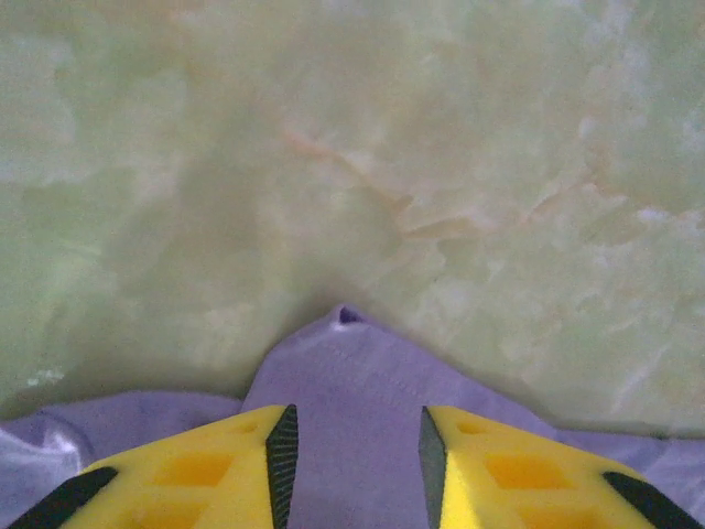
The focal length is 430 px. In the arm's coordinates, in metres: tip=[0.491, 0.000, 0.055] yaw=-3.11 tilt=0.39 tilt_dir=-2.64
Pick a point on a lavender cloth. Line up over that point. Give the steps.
Lavender cloth: pixel (358, 380)
Spot straight below the gripper: (317, 329)
Gap right in the picture ~ 0.013 m
Gap up in the picture ~ -0.022 m
Picture right, in the arm's axes = (cos(yaw), sin(yaw)) = (cos(-3.11), sin(-3.11)) = (-1.000, -0.032)
Picture up, in the arm's axes = (-sin(yaw), cos(yaw)) = (0.032, -1.000)
Move = gap right * picture right + gap up * picture up = 0.013 * (-1.000, -0.032) + (-0.022) * (0.032, -1.000) = (-0.014, 0.022) m
Goal = tip + move = (0.491, 0.000) + (-0.014, 0.022) = (0.477, 0.022) m
Length of the move = sqrt((-0.014)**2 + 0.022**2) = 0.026 m
Lined up to begin with (within 0.02 m)? 0.026 >= 0.02, so no
